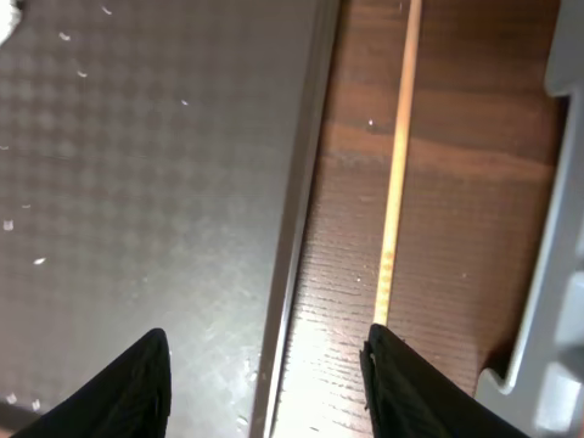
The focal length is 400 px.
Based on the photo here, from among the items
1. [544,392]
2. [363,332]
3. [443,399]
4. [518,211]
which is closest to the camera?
[443,399]

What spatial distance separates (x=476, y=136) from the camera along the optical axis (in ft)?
0.725

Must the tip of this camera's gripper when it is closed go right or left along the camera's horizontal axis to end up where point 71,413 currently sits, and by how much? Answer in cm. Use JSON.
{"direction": "left", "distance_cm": 2.5}

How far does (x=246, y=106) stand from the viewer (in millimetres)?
234

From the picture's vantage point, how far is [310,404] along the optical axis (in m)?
0.260

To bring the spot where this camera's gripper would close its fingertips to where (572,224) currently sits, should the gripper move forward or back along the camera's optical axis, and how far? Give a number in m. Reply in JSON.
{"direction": "forward", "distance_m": 0.079}

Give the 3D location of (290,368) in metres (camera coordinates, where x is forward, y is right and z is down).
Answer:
(0.258, -0.002, 0.097)

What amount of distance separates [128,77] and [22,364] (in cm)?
23.5

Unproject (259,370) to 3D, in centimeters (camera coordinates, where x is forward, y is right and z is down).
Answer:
(25.9, -2.2, 10.0)

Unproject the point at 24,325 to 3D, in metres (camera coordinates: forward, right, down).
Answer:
(0.284, -0.204, 0.081)

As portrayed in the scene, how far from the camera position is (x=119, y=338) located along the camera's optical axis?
0.272m

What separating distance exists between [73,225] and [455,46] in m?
0.263

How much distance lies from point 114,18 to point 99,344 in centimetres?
22.3

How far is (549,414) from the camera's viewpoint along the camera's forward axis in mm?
176

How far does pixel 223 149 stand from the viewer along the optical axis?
0.789ft

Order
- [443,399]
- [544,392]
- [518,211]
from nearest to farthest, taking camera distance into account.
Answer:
[443,399], [544,392], [518,211]

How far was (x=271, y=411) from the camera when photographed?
263mm

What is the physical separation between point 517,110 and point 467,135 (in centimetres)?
2.7

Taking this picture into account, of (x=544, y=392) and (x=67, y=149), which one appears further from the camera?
(x=67, y=149)

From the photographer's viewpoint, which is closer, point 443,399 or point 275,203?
point 443,399

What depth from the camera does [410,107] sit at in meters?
0.224

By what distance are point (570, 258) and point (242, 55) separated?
19.2 centimetres

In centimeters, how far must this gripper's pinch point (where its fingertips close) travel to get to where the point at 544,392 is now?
14.7

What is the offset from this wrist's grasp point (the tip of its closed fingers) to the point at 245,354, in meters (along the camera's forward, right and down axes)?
(0.164, -0.023, 0.055)

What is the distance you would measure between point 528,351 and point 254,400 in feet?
0.537

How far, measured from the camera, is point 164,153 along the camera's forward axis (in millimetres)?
246

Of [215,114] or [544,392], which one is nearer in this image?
[544,392]
